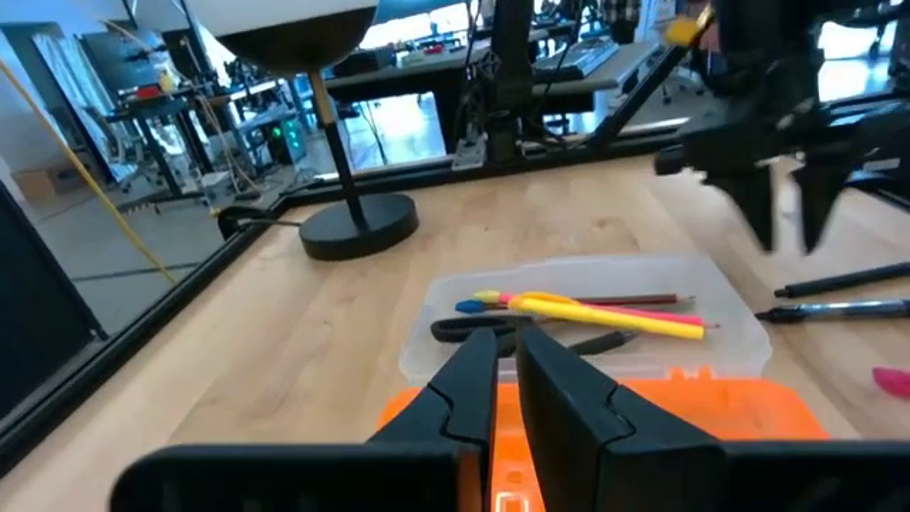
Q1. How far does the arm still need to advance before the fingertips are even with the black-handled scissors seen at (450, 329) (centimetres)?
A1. About 21.0 centimetres

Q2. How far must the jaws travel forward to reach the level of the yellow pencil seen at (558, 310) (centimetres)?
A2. About 21.0 centimetres

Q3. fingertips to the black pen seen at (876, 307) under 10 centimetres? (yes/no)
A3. No

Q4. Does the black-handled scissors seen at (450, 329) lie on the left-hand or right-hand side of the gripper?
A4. Left

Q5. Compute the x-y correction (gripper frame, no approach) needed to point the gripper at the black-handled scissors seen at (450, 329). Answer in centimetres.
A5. 1.7 centimetres left; 11.0 centimetres down

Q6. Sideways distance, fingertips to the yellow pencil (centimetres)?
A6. 6.2 centimetres right

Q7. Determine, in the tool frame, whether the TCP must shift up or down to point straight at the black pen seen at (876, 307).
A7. Down

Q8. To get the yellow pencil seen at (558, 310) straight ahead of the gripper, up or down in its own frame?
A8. Down

